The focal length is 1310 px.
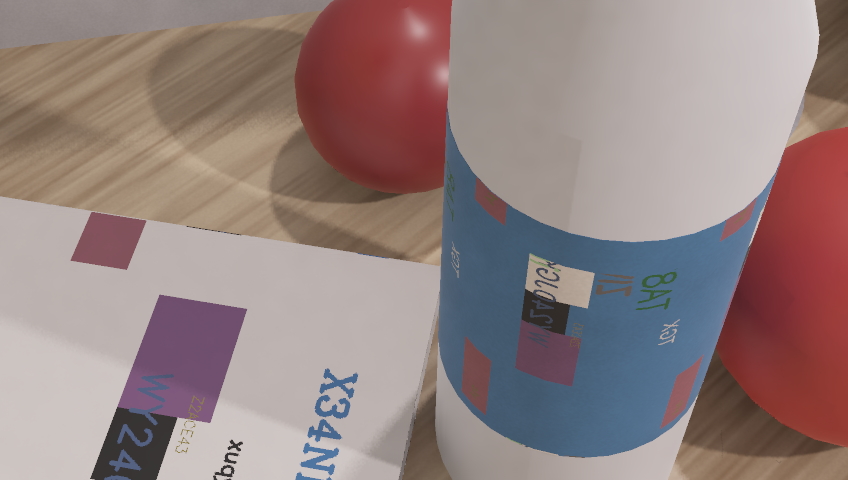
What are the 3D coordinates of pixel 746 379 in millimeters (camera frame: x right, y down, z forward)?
(74, 32, 300)

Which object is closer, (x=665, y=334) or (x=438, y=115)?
(x=665, y=334)

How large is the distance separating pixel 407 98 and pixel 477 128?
0.371 feet

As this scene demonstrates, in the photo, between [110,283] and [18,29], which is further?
[18,29]

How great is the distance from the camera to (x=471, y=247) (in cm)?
23.9

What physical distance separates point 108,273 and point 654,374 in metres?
0.154

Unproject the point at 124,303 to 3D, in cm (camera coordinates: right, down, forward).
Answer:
(-7.6, 1.6, 33.4)

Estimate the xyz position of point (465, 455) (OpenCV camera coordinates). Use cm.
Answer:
(0.9, 4.9, 29.9)

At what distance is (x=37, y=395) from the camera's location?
31.8cm

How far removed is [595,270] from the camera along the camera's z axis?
0.222 meters

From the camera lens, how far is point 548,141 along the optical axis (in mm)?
202

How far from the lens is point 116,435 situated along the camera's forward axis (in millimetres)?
311

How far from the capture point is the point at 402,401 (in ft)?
1.043

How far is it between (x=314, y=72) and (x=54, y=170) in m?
0.089

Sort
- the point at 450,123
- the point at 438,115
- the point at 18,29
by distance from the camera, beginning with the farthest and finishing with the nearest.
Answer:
the point at 18,29, the point at 438,115, the point at 450,123

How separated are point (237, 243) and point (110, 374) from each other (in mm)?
49

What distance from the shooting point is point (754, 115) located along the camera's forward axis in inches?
7.82

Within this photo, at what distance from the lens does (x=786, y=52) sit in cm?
19.8

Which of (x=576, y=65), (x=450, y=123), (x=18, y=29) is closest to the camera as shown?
(x=576, y=65)

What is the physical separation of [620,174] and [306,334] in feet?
0.474

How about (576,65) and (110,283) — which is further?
(110,283)

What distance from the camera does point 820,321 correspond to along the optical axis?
277mm
